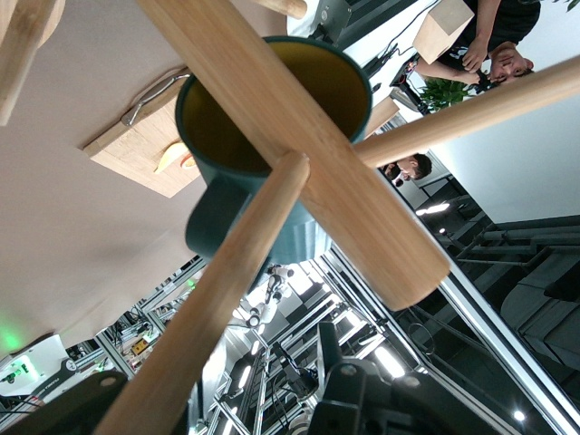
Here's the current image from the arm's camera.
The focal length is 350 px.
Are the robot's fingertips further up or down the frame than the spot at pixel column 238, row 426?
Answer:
up
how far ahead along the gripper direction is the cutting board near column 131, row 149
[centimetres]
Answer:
33.2
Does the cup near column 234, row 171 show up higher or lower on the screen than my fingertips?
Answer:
higher
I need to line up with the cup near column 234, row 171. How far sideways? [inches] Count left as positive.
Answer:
0.4
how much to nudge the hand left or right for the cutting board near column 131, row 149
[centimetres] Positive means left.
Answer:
21.3
